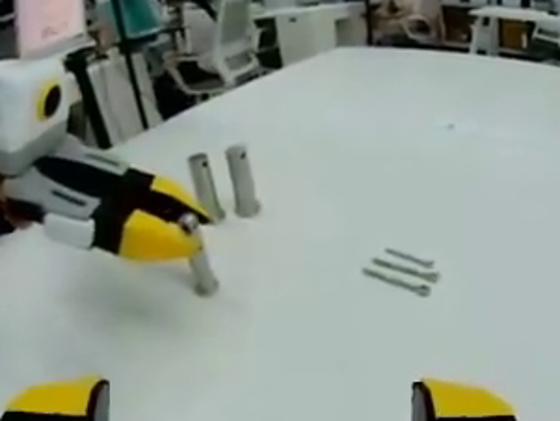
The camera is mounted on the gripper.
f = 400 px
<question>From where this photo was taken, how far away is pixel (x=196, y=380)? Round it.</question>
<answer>Approx. 21 centimeters</answer>
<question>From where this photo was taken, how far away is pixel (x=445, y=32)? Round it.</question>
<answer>Approx. 441 centimeters</answer>
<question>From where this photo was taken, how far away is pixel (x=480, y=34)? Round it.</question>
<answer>Approx. 281 centimeters</answer>
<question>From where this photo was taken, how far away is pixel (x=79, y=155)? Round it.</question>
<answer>Approx. 26 centimeters</answer>
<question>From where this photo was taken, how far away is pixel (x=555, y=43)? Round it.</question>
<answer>Approx. 337 centimeters</answer>
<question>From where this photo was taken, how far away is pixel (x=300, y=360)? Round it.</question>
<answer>Approx. 22 centimeters</answer>
